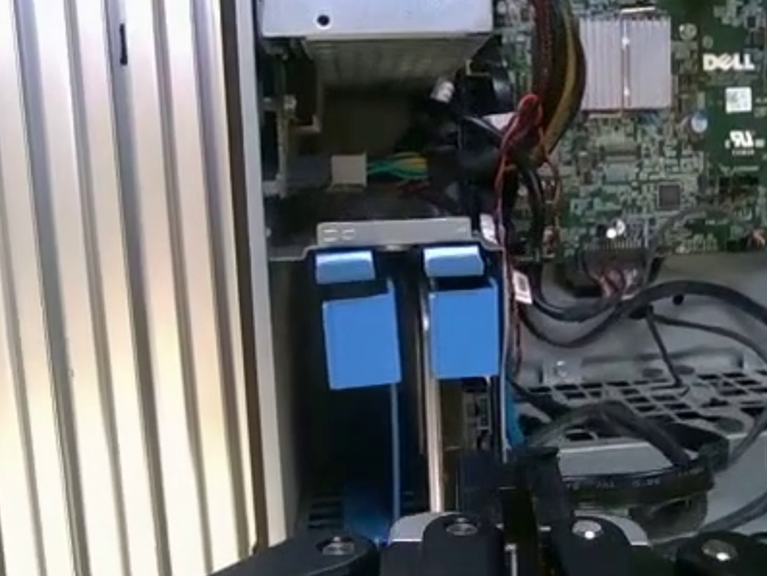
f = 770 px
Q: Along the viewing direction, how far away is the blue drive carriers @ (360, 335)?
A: about 22 cm
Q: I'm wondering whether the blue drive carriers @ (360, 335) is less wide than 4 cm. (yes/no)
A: yes
